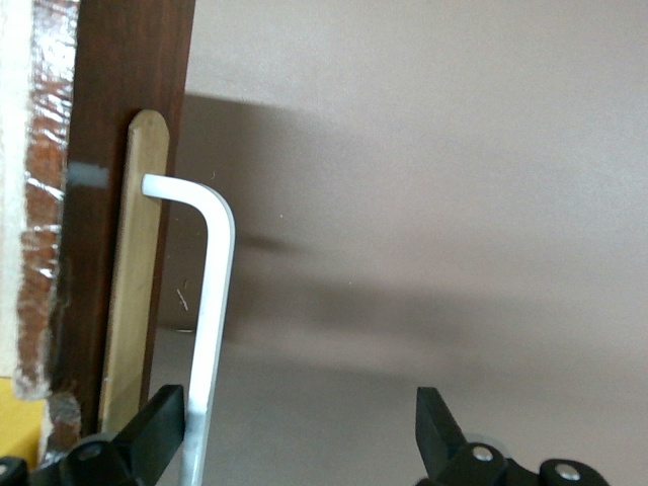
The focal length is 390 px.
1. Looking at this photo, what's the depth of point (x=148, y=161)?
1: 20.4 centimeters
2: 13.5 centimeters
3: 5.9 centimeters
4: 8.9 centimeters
2
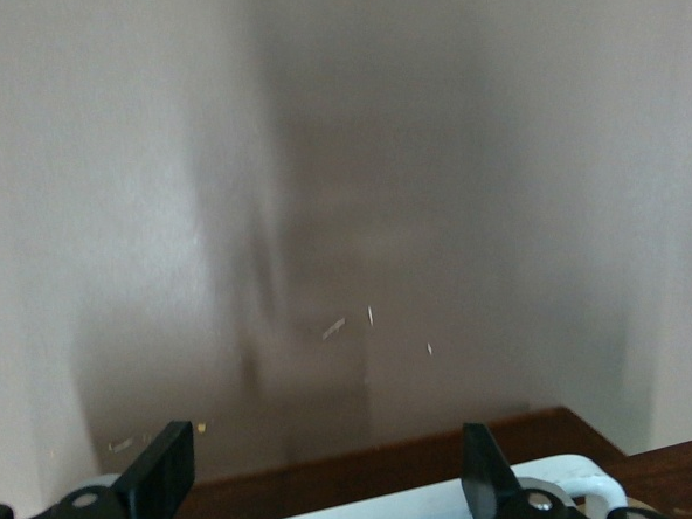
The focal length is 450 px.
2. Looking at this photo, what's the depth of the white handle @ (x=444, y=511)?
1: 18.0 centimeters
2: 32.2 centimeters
1
